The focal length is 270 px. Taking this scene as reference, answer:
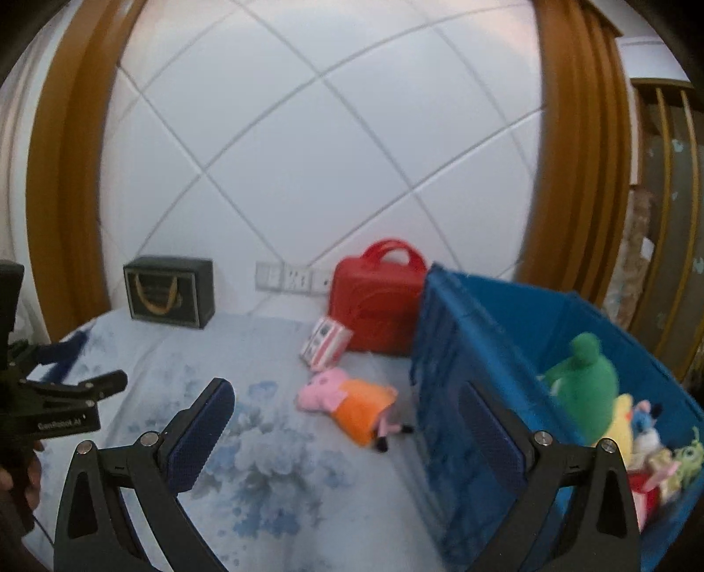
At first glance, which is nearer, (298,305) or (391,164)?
(391,164)

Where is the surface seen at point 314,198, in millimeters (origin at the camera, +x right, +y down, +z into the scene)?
(-88, -276, 701)

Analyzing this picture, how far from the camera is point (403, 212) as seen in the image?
73.4cm

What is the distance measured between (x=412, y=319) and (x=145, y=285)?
2.469ft

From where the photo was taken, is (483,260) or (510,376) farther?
(483,260)

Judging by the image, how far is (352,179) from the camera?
2.256 ft

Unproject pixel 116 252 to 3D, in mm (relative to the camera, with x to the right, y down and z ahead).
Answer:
(-801, -166, 683)

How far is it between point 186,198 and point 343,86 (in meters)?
0.550

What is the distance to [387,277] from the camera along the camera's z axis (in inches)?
25.01

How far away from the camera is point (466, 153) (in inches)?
26.27

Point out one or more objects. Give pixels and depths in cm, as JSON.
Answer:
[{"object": "blue crate", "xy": [457, 352], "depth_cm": 31.2}]

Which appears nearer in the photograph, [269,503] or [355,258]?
[269,503]

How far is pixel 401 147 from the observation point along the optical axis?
0.656 meters

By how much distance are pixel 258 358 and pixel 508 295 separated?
602 millimetres

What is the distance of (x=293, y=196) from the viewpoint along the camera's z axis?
2.274ft

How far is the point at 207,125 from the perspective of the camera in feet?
1.892

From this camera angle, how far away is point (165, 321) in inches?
26.74

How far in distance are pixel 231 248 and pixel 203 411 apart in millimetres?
738
